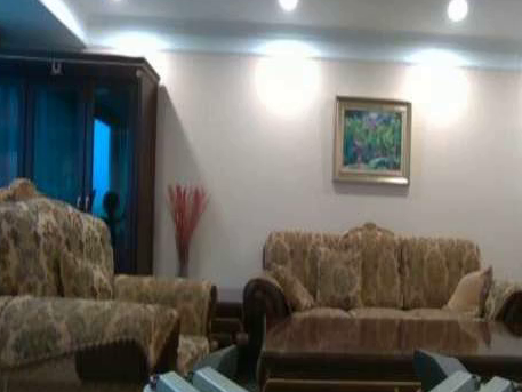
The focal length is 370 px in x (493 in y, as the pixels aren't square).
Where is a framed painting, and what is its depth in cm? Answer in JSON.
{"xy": [372, 138], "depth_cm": 378.7}
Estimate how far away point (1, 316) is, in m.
1.335
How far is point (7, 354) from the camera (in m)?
1.292
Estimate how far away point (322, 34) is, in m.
3.799
